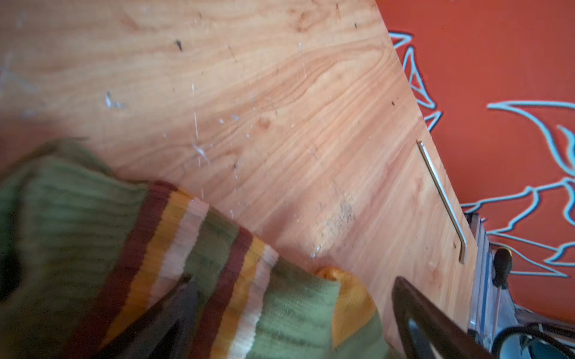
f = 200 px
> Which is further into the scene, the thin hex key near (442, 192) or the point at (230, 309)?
The thin hex key near (442, 192).
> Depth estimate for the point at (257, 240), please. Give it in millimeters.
115 millimeters.
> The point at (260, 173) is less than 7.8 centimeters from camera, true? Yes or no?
No.
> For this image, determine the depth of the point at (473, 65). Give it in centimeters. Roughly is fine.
31 centimeters.
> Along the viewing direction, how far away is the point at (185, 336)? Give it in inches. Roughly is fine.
3 inches.
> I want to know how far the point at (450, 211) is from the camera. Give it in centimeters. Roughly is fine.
31 centimeters.
